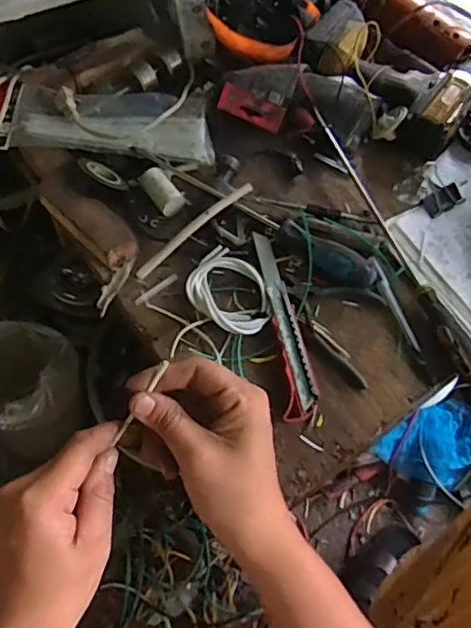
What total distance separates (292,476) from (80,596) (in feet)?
0.800

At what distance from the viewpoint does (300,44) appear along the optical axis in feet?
2.199

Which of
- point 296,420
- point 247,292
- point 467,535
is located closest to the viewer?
point 467,535

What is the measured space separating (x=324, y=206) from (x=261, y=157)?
100mm

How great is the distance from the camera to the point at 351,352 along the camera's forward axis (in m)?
0.583

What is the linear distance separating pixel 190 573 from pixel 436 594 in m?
0.388

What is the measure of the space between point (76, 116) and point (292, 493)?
18.77 inches

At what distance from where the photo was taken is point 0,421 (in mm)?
677

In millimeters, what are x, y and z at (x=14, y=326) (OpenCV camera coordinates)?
(-283, 16, 730)

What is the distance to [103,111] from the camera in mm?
682

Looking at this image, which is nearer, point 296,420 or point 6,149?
point 296,420

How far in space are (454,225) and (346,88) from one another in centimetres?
22.8

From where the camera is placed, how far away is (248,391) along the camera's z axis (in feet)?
1.132

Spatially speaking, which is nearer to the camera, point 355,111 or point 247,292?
point 247,292

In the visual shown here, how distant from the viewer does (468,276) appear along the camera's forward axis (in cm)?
62.0

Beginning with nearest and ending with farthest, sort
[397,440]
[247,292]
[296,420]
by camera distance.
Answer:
[296,420]
[247,292]
[397,440]

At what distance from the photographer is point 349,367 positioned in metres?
0.566

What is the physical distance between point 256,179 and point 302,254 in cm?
11.5

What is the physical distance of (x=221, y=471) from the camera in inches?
12.88

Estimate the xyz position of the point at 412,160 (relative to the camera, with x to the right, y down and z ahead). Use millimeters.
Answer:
(213, -185, 683)

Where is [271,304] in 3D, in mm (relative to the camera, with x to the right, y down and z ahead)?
(37, -10, 588)

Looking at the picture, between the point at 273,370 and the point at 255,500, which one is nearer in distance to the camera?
the point at 255,500

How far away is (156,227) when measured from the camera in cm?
64.8
